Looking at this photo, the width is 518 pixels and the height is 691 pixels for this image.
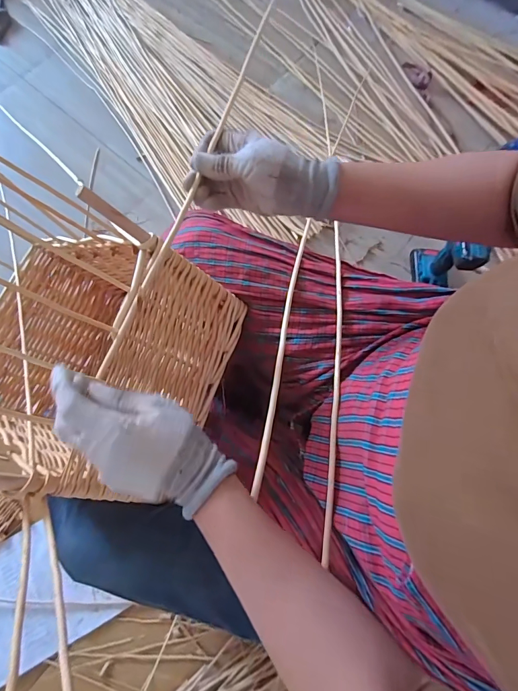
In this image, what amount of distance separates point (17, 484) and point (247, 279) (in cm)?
35.0

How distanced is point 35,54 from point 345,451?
1.373 meters

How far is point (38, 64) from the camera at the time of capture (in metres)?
0.973

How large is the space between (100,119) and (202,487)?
3.550 feet

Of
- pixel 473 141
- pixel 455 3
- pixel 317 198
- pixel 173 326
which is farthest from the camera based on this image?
pixel 455 3

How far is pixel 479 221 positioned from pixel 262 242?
0.258 m

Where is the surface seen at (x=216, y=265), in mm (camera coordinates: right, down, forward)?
(-65, -117, 517)

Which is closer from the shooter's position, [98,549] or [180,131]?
[98,549]

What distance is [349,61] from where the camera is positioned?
1.065 m

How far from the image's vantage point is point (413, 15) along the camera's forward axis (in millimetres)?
1143

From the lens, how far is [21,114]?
89.4 centimetres

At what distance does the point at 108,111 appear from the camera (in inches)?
38.02

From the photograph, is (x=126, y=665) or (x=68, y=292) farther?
(x=126, y=665)

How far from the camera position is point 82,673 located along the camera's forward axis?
0.715 metres

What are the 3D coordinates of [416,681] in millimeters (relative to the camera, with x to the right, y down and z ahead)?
(98, 219, 296)

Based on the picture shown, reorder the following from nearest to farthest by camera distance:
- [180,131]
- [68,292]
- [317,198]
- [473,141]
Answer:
1. [317,198]
2. [68,292]
3. [180,131]
4. [473,141]

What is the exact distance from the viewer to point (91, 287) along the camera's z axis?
640 mm

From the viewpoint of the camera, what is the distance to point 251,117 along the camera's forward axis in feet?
3.178

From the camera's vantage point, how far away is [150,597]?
17.14 inches

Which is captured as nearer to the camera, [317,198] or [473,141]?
[317,198]

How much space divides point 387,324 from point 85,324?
0.492 metres

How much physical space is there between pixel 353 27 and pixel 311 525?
1.380 m

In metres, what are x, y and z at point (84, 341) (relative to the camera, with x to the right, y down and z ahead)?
(-0.320, -0.011, 0.644)
